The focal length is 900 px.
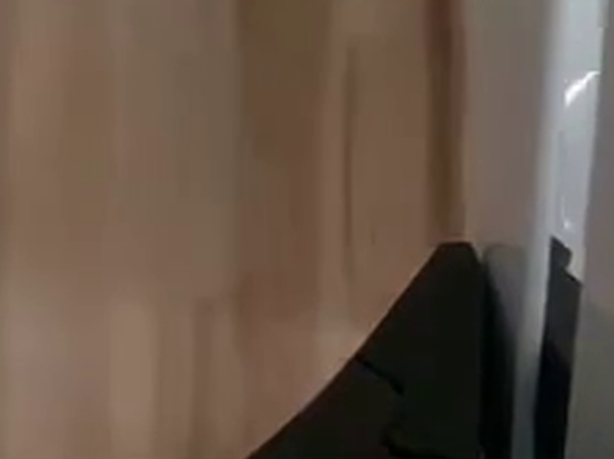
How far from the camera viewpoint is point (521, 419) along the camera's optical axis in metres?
0.087

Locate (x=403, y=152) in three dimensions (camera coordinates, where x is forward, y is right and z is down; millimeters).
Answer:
(362, 40, -32)

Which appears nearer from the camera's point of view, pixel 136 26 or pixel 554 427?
pixel 554 427

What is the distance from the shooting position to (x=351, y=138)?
35.5 centimetres

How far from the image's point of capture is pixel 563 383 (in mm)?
75

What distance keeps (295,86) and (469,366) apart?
0.915 ft

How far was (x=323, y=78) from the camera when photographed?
1.142ft

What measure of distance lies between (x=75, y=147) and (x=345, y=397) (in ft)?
0.890

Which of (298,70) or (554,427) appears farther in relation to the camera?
(298,70)

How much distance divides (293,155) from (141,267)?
0.229 ft

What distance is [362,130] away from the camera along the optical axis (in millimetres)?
355

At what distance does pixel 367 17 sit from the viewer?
0.350 m

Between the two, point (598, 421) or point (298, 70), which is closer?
point (598, 421)

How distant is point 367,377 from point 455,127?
306mm

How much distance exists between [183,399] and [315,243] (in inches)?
2.98

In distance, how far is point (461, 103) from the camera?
367mm

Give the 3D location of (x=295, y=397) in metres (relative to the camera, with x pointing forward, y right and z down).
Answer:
(0.361, -0.003, 0.064)

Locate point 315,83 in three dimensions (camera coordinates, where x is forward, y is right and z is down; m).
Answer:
(0.348, 0.004, -0.057)

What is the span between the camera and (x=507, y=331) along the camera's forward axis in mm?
89

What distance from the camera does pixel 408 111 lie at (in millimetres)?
361
